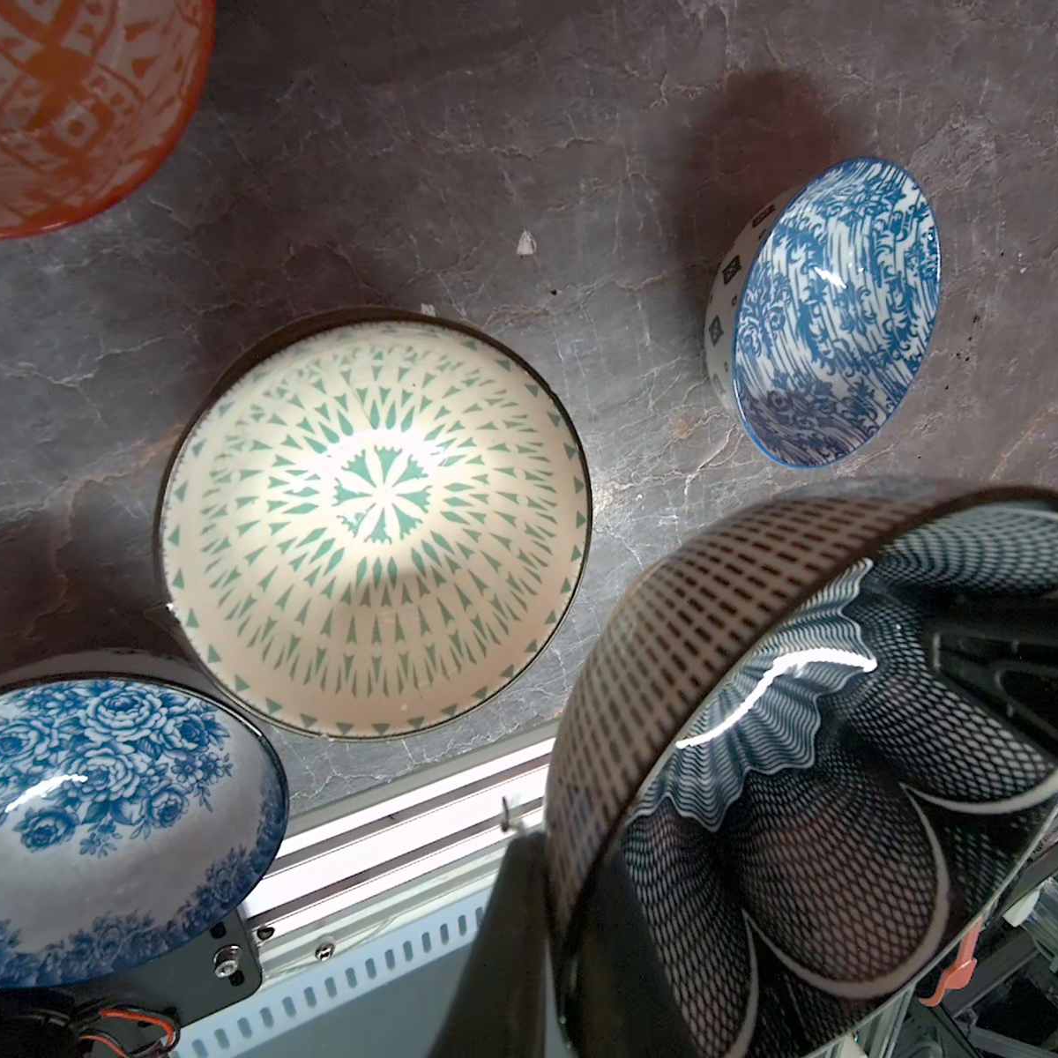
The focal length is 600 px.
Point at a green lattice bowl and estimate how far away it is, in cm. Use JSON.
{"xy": [377, 509], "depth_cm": 20.9}
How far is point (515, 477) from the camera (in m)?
0.205
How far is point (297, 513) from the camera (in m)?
0.195
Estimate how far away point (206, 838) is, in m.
0.238
